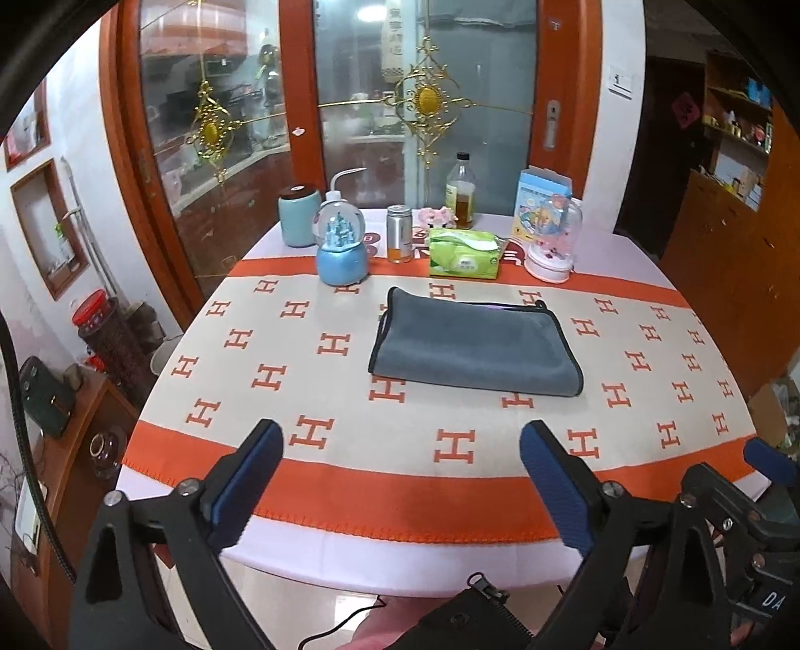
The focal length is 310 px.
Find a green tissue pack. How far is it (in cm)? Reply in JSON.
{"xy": [459, 253], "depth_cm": 54.8}
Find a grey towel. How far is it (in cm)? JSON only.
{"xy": [512, 348], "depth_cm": 43.2}
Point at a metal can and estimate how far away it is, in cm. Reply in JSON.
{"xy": [398, 215], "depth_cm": 56.2}
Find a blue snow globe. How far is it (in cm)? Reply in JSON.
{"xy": [340, 226], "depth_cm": 51.3}
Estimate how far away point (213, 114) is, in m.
0.662
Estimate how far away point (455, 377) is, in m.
0.393
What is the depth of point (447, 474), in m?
0.319
